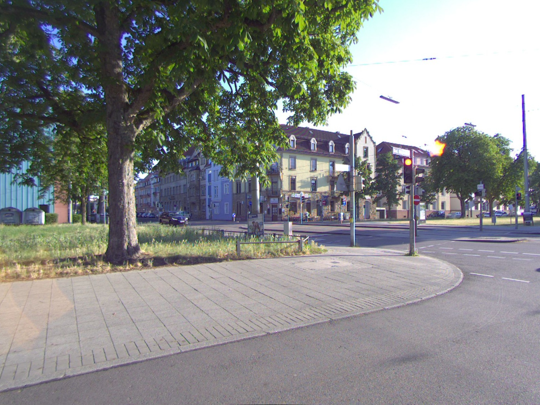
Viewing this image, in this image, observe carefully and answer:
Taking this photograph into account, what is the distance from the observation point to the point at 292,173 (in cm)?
5694

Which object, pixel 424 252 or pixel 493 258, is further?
pixel 424 252

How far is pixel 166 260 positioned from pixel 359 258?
4.94 meters

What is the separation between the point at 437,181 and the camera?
59573 millimetres

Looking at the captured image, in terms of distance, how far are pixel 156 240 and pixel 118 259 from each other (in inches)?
195

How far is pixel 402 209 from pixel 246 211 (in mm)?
65427

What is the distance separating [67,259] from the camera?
7.32 metres

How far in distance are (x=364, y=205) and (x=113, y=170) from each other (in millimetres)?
62678

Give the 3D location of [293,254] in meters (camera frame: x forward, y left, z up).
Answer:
(9.04, -0.63, -1.37)

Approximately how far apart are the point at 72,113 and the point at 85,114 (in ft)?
7.87

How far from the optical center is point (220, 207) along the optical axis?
69796 mm

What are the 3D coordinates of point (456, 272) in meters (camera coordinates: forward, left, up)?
(7.50, -4.25, -1.54)

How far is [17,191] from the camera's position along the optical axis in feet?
125

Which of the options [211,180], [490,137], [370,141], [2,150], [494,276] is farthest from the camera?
[211,180]

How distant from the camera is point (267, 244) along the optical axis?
34.6ft

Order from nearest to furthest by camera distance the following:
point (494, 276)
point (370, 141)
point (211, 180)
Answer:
point (494, 276) → point (370, 141) → point (211, 180)

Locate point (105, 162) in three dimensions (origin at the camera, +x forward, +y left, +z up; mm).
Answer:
(7728, 3796, 883)

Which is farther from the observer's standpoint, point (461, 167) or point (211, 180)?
point (211, 180)

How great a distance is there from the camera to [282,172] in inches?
2203

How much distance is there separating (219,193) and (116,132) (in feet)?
206

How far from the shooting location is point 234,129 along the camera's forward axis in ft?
38.2

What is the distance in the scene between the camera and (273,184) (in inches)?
2223

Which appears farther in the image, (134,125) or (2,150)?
(2,150)
